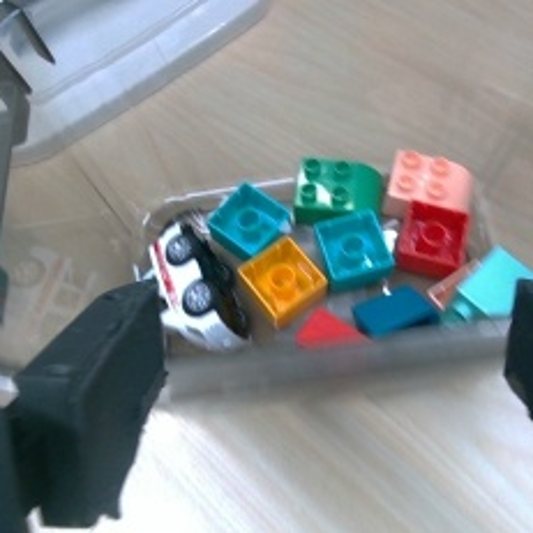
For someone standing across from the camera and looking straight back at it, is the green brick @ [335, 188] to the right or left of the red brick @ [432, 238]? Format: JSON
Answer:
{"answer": "right"}
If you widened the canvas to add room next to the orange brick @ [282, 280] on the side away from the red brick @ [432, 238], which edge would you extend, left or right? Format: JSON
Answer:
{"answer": "left"}
